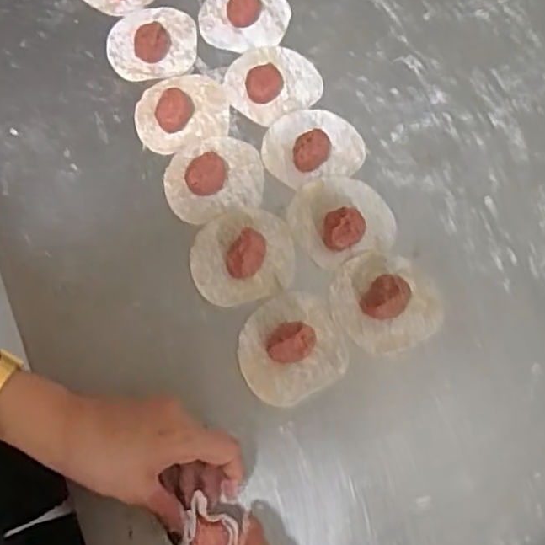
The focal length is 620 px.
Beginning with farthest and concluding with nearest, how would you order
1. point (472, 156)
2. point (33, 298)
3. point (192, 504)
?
point (472, 156) > point (33, 298) > point (192, 504)

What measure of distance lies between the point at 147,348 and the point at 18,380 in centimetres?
12.1

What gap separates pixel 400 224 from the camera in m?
0.554

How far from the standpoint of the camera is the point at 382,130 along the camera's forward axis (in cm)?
57.1

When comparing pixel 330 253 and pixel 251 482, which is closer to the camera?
pixel 251 482

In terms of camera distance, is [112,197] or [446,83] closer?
[112,197]

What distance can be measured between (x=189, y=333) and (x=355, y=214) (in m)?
0.168

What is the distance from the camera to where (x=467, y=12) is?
611 millimetres

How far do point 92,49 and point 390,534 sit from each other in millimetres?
473

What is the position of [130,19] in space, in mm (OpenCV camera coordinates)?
(-137, -245, 568)

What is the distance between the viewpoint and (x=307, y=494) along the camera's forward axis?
1.616 feet

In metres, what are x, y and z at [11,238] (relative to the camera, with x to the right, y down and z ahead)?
(-0.221, -0.029, 0.511)

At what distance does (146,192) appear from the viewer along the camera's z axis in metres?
0.532

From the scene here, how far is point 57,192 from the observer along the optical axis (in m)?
0.523

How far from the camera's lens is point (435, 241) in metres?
0.553

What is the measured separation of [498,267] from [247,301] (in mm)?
215

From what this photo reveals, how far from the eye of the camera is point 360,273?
534 millimetres

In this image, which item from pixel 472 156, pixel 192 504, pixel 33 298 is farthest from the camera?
pixel 472 156

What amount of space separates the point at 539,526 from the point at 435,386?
0.117m

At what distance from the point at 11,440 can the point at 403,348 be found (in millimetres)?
299

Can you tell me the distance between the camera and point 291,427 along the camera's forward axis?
500 mm

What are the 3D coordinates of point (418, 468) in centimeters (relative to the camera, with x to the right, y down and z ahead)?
(10.6, 14.2, 50.4)

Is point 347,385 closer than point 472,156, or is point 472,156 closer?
point 347,385
